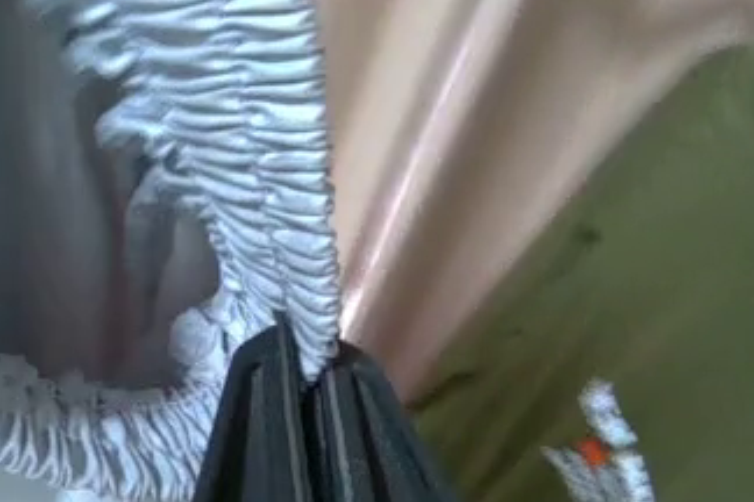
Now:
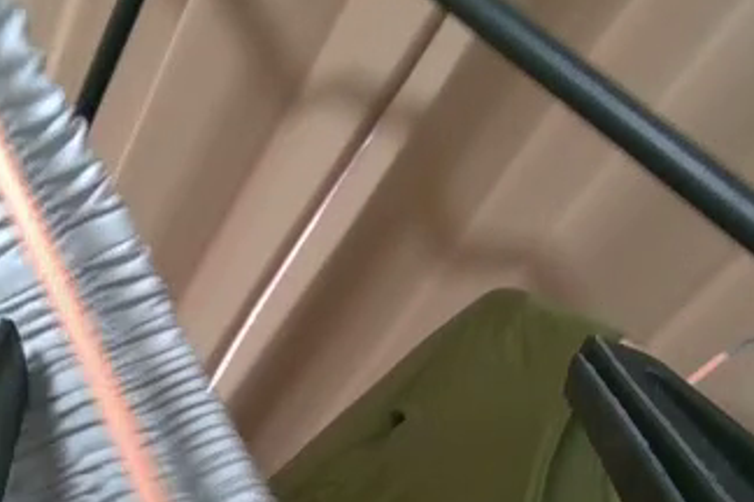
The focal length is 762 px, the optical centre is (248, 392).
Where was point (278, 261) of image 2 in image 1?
[431, 97]
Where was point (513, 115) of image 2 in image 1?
out of view
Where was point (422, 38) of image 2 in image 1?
out of view
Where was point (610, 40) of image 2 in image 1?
out of view
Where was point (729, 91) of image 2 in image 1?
out of view
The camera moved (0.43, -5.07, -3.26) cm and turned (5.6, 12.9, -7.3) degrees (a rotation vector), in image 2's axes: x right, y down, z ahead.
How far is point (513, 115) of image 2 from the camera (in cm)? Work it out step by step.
Match in image 1: out of view, so can't triangulate
Depth ≈ 53.5 cm
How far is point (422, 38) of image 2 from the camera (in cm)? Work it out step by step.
Match in image 1: out of view, so can't triangulate
Depth ≈ 57.4 cm
